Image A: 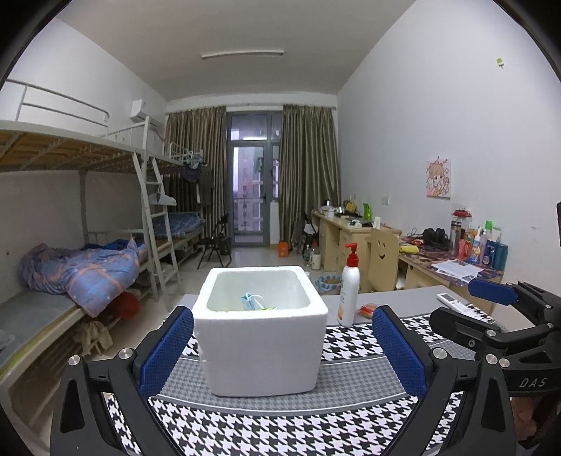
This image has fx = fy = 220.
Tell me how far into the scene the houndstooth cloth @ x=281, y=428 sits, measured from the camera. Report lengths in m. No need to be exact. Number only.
0.2
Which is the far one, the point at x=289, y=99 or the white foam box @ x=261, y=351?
point at x=289, y=99
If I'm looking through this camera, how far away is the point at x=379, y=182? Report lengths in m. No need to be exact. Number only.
2.3
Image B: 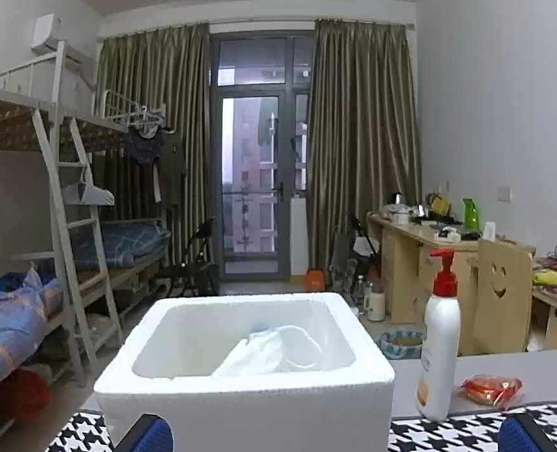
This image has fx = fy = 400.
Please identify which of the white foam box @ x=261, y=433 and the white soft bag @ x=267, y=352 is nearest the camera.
white foam box
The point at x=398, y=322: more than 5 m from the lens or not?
No
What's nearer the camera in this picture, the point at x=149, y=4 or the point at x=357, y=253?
point at x=357, y=253
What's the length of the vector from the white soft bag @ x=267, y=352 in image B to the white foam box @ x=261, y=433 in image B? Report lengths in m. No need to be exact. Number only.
0.1
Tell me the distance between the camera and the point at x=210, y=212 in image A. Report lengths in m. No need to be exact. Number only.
3.8
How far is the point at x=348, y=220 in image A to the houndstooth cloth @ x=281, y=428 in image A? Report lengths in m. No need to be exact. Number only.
2.4
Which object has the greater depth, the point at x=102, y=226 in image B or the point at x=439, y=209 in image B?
point at x=102, y=226 in image B
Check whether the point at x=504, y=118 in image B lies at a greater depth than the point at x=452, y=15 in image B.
No
